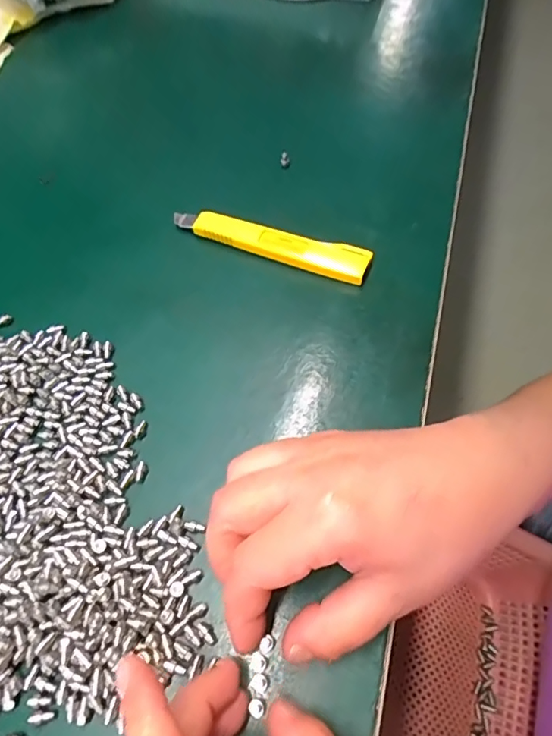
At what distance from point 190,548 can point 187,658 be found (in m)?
0.04

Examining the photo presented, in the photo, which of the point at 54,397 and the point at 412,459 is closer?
the point at 412,459

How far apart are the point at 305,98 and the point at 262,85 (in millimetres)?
49

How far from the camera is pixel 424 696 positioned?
0.37 meters

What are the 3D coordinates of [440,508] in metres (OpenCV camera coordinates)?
(0.061, 0.052, 0.187)

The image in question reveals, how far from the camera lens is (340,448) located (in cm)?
20.6

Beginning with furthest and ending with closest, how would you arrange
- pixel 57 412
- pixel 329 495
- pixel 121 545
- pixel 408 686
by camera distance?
pixel 408 686, pixel 57 412, pixel 121 545, pixel 329 495

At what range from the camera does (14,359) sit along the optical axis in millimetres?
291

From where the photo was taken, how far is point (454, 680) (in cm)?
37.5

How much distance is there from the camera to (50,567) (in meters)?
0.23

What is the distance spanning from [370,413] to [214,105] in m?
0.40

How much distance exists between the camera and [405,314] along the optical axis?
28.9 cm

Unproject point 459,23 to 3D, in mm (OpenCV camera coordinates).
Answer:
(152, -285, 416)

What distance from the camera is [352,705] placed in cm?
20.7

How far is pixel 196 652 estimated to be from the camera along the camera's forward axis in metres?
0.21

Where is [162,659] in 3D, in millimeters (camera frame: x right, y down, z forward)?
(-48, 124, 214)

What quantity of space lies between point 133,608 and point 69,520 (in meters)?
0.05

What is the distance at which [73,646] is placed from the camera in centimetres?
21.6

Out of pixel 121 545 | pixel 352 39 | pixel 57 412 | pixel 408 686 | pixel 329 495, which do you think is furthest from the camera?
pixel 352 39

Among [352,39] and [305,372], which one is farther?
[352,39]

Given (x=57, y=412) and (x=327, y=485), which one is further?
(x=57, y=412)

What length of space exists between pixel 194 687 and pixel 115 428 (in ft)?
0.42

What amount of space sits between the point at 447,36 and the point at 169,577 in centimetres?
45.1
